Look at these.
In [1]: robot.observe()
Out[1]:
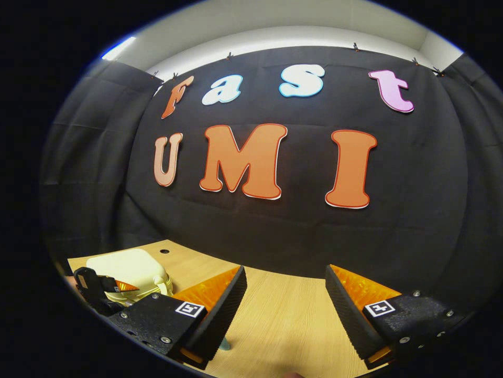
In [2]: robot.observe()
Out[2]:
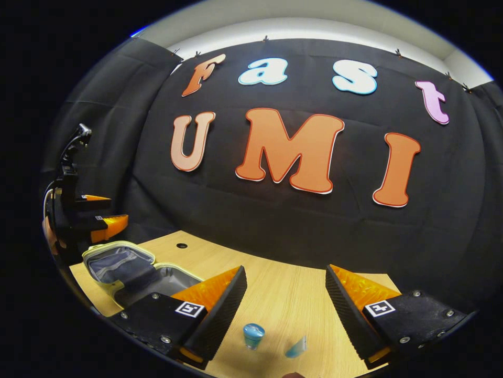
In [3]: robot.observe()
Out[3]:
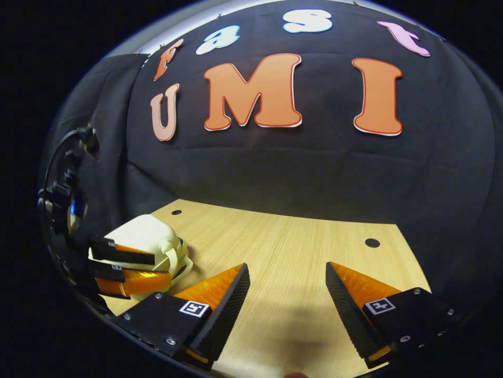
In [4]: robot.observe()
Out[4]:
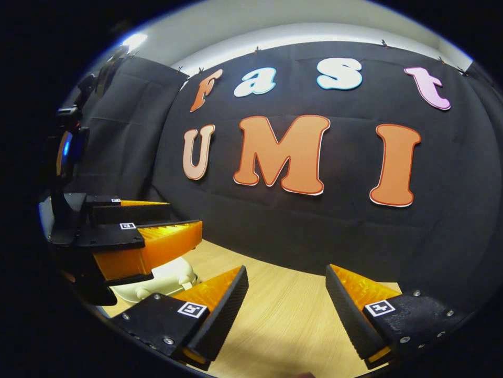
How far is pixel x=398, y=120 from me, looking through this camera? 35 centimetres
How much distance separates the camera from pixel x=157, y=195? 110 centimetres
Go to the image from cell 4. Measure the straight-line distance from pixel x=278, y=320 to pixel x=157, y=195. 113 centimetres
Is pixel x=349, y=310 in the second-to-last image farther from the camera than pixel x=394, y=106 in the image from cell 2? No
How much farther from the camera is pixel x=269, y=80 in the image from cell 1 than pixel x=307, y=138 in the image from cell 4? 8 centimetres
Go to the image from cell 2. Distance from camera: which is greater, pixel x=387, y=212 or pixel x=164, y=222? Pixel x=164, y=222
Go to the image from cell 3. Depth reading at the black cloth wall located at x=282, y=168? 55 centimetres
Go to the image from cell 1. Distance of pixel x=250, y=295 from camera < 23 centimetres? No
